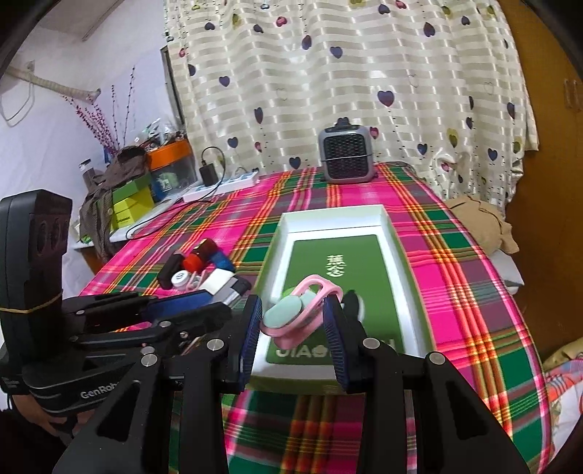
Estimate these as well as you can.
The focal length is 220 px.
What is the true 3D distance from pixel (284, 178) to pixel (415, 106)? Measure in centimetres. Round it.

about 55 centimetres

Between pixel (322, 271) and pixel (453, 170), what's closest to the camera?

pixel (322, 271)

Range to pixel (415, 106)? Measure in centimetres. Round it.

about 59 centimetres

